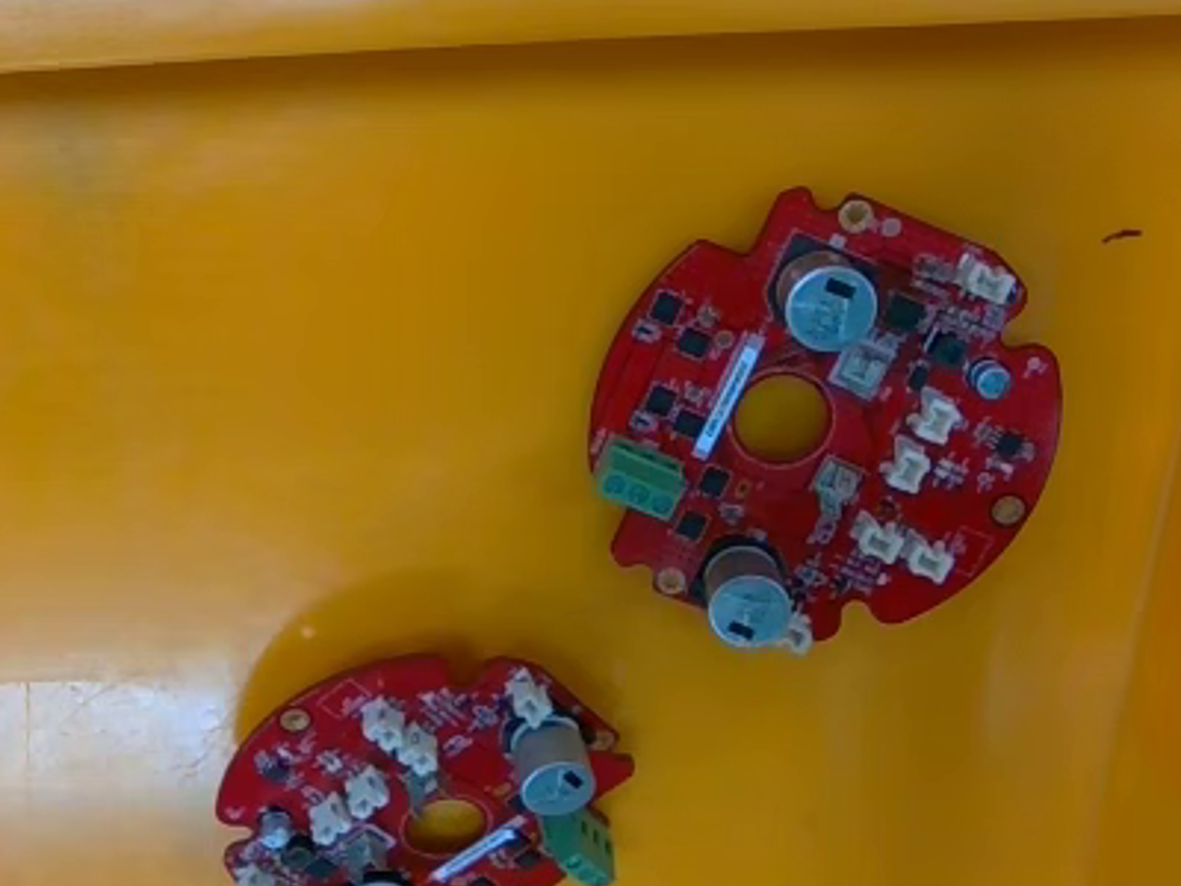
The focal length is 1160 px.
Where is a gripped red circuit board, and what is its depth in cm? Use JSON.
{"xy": [934, 444], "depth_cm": 23.0}
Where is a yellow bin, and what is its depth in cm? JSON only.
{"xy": [211, 158], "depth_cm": 21.8}
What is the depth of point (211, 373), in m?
0.235
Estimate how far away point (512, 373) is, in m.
0.236
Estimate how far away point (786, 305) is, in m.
0.209
